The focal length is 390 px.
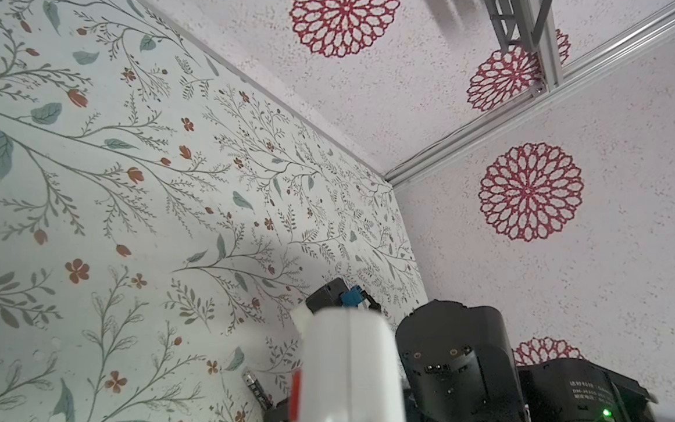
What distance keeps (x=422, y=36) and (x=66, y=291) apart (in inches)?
24.78

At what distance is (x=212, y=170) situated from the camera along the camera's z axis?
0.45m

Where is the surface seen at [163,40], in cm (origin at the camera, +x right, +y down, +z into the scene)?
(-20.6, -18.7, 47.7)

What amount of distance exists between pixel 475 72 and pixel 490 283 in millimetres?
418

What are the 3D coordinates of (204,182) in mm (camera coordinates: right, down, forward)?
(-146, -28, 433)

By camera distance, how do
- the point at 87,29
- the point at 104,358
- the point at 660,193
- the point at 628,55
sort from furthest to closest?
the point at 628,55 → the point at 660,193 → the point at 87,29 → the point at 104,358

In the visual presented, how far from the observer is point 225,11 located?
56.6cm

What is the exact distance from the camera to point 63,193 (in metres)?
0.30

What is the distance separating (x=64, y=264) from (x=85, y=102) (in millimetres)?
148

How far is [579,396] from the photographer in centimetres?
24.5

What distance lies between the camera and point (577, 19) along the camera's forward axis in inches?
28.65

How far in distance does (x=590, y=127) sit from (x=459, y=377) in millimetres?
778

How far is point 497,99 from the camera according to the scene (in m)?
0.88

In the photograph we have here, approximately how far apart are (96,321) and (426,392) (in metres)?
0.23

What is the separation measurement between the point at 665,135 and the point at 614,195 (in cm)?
13.0

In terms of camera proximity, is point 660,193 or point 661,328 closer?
point 661,328

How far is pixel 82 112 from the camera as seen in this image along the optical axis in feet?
1.13

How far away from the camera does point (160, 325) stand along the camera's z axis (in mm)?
316

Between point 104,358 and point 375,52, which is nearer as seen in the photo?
point 104,358

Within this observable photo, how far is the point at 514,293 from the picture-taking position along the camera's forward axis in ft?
2.68

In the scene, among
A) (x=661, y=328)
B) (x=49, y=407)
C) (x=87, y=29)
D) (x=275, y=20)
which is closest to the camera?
(x=49, y=407)

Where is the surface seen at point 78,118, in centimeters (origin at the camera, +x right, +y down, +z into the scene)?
(-21.9, -7.2, 34.0)

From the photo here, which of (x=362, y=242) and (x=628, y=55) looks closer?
(x=362, y=242)
